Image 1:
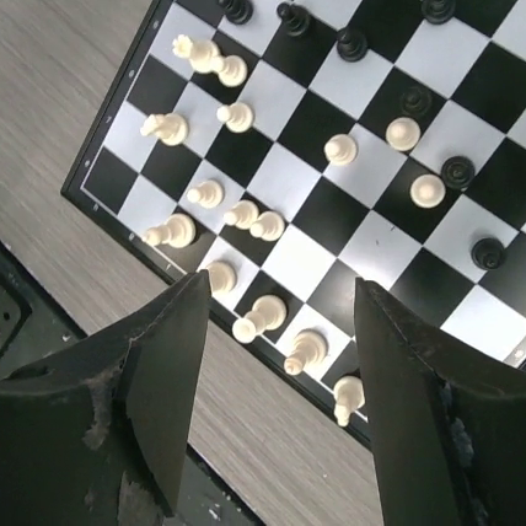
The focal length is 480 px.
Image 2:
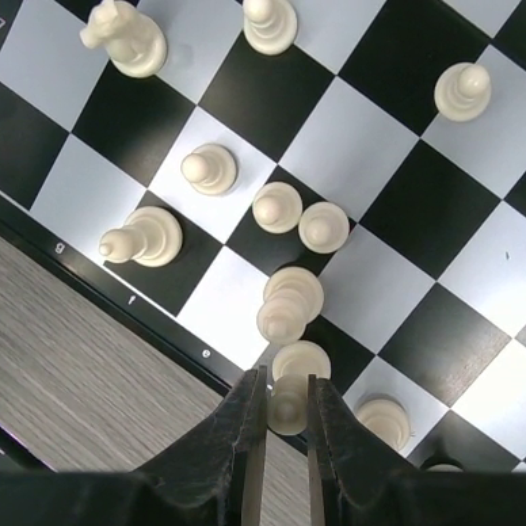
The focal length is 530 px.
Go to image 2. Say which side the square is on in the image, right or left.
right
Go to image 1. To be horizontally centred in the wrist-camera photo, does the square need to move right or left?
left
